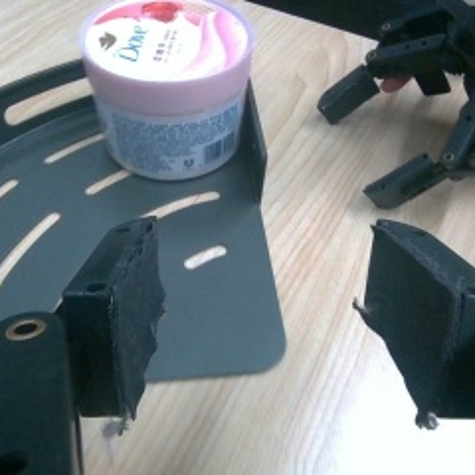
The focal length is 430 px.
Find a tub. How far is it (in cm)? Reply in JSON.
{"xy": [165, 84], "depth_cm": 21.2}
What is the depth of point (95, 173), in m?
0.269
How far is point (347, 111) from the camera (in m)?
0.301
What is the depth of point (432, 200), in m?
0.272
